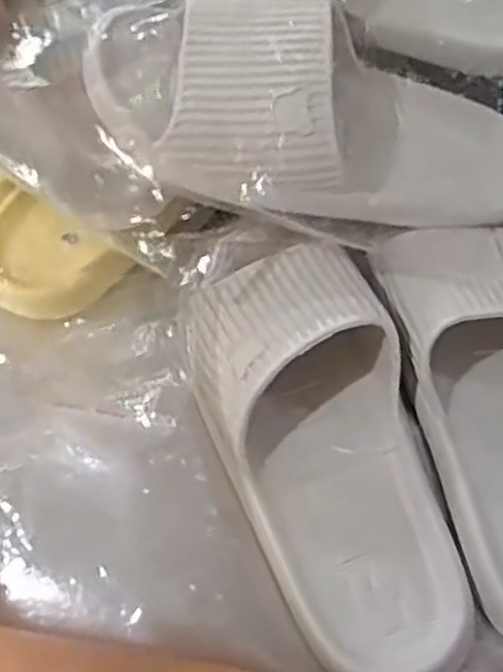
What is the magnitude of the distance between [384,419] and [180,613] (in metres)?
0.149

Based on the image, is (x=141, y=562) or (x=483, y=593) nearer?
(x=483, y=593)

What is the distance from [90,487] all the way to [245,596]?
10.2cm

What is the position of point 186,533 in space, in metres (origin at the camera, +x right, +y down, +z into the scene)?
(-0.035, 0.107, 0.433)

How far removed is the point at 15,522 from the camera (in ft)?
1.385

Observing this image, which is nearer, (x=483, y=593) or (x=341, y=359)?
(x=483, y=593)

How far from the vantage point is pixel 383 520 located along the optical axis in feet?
1.325

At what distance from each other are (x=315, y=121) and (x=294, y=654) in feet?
0.898

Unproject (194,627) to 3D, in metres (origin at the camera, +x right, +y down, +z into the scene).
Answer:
(-0.030, 0.154, 0.421)

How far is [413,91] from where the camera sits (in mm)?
468

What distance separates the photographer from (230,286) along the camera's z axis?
1.455 feet

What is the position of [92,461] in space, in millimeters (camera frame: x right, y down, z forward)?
(-87, 69, 438)

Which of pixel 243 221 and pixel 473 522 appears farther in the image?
pixel 243 221

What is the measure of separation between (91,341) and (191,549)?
0.132m

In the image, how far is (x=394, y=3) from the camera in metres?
0.461

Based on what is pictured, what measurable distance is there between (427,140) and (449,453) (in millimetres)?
181

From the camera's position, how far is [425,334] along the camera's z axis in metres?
0.404

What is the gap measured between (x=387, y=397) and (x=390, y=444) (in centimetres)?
2.5

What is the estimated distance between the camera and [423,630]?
1.239 feet

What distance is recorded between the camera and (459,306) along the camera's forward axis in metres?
0.405

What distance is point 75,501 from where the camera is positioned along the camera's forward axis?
0.433 meters
